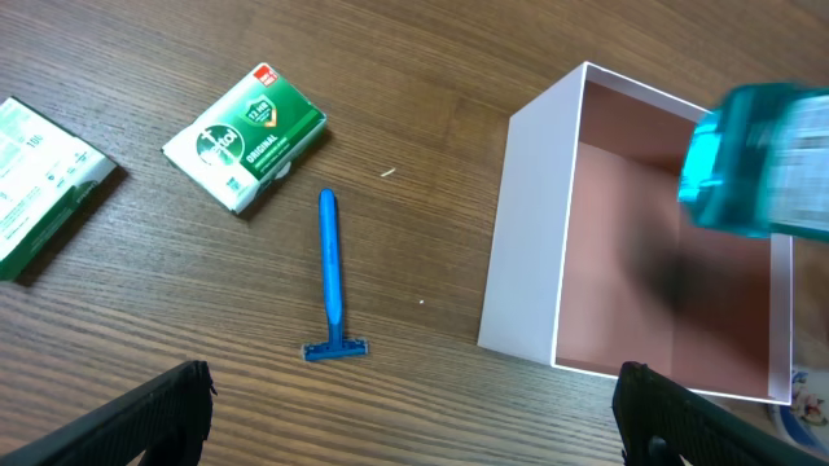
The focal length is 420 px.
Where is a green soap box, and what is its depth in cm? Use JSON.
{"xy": [53, 167], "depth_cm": 22.8}
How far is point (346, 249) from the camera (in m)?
0.30
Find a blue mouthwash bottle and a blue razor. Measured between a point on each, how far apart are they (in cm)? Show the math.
Blue mouthwash bottle: pixel (755, 170), depth ≈ 18.9 cm
Blue razor: pixel (341, 347), depth ≈ 27.8 cm
Offset across the image ≈ 22.9 cm
Depth offset = 27.8 - 18.9 = 8.9 cm
Total distance = √(offset across the image² + depth offset²) = √(22.9² + 8.9²) = 24.6 cm
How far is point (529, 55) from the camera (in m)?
0.37
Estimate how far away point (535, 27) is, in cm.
37.4
